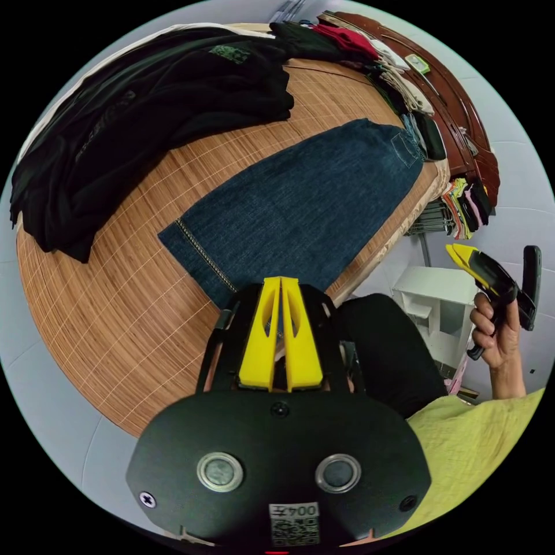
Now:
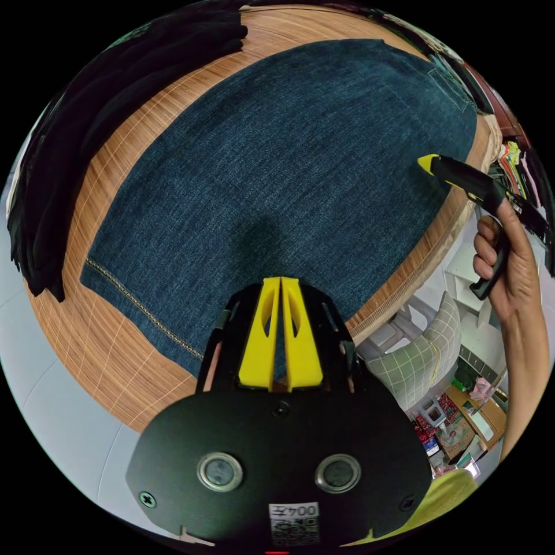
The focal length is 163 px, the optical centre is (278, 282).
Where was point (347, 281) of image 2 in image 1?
[331, 263]
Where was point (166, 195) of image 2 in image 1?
[246, 203]
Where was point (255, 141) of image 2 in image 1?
[294, 190]
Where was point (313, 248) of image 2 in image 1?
[316, 245]
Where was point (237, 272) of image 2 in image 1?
[280, 252]
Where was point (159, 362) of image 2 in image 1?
[200, 321]
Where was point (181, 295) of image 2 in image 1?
[245, 262]
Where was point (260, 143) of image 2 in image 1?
[296, 192]
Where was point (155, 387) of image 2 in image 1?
[182, 354]
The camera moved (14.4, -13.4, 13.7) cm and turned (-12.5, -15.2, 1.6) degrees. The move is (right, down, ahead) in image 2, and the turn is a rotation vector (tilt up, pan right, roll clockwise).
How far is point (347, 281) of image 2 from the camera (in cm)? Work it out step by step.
Match in image 1: (331, 263)
Lens distortion: small
Corrected for the turn = (331, 263) rotated by (12.5, 15.2, -1.6) degrees = (389, 217)
Parallax in y = 217 - 281 = -64 px
Pixels from centre = 217 - 282 = -65 px
Depth = (focal length * move down - pixels from centre * move ahead) / parallax = (163 * (-13.4) - (-65) * 13.7) / (-64) = (-2184.2 - (-890.5)) / (-64) = -1293.7 / (-64) = 20.2 cm
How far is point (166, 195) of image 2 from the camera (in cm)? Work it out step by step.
Match in image 1: (246, 203)
Lens distortion: too large to triangulate
Depth ~ 15.5 cm
